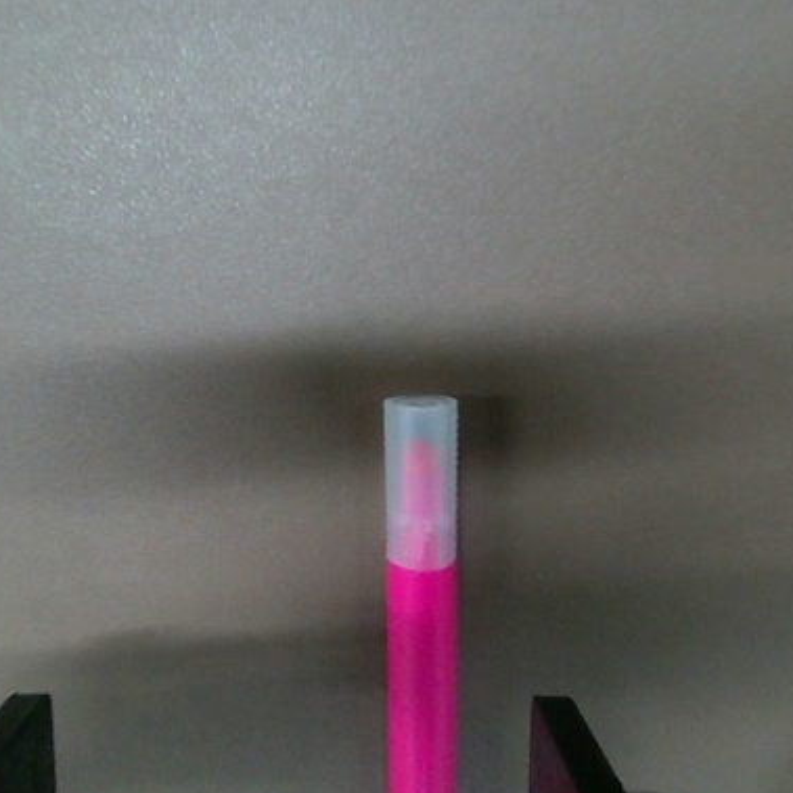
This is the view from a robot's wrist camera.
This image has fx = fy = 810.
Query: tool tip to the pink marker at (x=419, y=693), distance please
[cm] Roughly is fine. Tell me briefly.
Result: The straight-line distance between the gripper tips and the pink marker at (x=419, y=693) is 3 cm.
